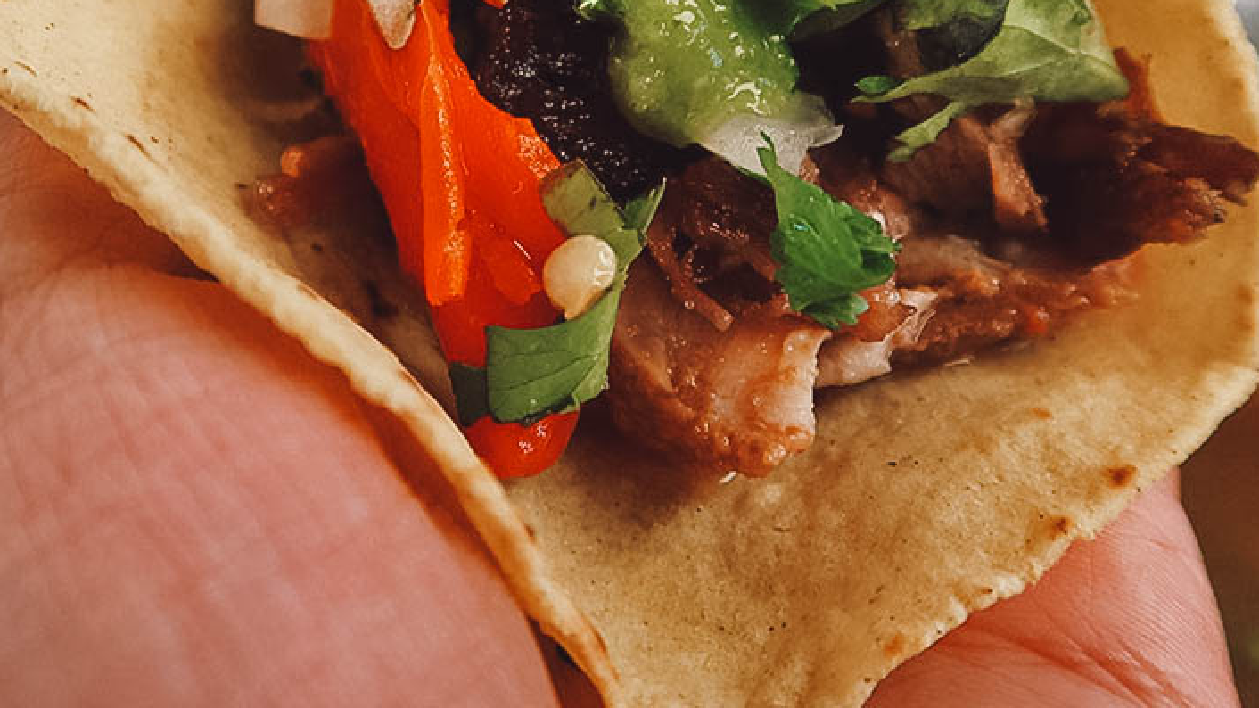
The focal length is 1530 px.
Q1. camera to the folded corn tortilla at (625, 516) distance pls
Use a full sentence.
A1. The distance between the lens and the folded corn tortilla at (625, 516) is 12.6cm.

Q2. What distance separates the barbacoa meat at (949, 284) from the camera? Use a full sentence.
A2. The barbacoa meat at (949, 284) lies at roughly 12.7cm from the camera.

